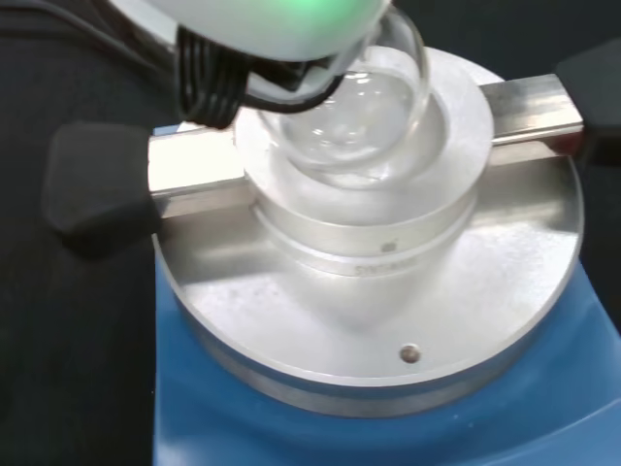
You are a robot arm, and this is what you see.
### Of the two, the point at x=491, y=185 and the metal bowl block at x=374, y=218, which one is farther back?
The point at x=491, y=185.

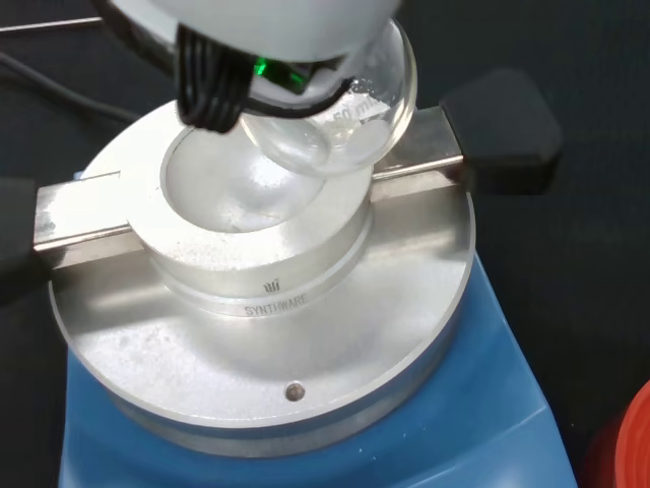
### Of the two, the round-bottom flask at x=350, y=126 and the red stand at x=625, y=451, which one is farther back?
The red stand.

